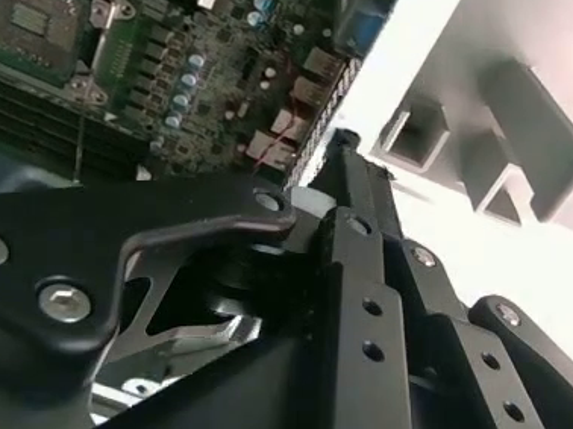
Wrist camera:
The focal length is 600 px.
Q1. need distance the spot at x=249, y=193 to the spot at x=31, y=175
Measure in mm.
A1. 314 millimeters

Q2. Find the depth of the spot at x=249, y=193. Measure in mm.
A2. 111 millimeters

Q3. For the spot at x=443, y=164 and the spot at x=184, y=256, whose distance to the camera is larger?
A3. the spot at x=443, y=164

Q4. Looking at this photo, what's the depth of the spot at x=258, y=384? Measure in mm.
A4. 78 millimeters

